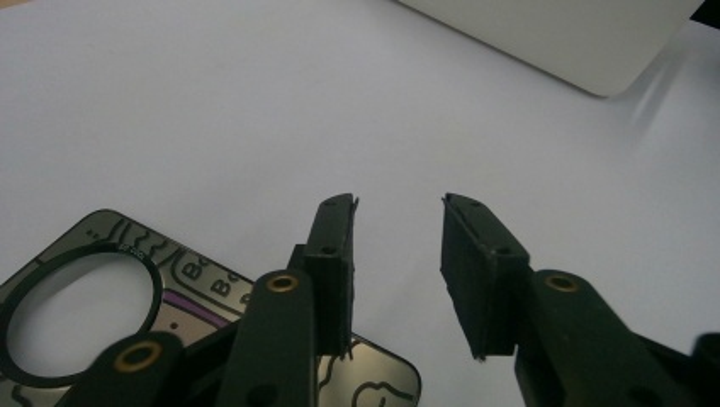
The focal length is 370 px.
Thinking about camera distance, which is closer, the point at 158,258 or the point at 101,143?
the point at 158,258

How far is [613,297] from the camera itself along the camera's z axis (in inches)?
6.91

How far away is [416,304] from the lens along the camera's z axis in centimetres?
16.5

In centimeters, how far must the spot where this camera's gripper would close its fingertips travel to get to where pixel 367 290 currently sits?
6.4

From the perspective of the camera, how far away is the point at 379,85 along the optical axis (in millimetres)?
259

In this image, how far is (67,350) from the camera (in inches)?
5.52

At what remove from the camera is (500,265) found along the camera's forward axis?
0.075 metres

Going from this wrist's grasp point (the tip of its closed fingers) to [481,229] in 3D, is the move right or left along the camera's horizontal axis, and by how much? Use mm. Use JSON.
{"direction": "right", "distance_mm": 18}

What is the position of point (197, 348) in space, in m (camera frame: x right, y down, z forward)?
(-0.029, 0.027, 0.067)

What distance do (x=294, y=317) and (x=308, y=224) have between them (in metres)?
0.121

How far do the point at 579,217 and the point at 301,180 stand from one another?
0.156 m

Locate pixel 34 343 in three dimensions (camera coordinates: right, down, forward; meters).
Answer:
(-0.125, 0.054, 0.141)

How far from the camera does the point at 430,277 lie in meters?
0.173

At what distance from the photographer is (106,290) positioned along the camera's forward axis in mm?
155

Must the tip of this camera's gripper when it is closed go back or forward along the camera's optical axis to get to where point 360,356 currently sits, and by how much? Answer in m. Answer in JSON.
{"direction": "forward", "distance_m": 0.026}

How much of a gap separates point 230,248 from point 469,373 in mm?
118

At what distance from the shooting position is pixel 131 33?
0.273 meters

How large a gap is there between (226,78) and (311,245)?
207 millimetres

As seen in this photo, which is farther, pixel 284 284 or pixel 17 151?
pixel 17 151

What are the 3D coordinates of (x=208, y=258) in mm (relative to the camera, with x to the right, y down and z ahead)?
(-64, 24, 156)

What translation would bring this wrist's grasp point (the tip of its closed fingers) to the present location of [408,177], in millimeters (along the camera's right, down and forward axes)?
(18, -21, 98)

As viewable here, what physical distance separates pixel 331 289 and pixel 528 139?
206mm

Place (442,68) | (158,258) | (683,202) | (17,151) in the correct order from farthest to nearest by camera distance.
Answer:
(442,68), (683,202), (17,151), (158,258)

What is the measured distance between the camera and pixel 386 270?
0.173 metres

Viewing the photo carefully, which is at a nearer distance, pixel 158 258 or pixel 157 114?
pixel 158 258

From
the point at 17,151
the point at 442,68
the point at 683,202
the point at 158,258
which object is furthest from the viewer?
the point at 442,68

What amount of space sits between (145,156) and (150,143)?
0.036 feet
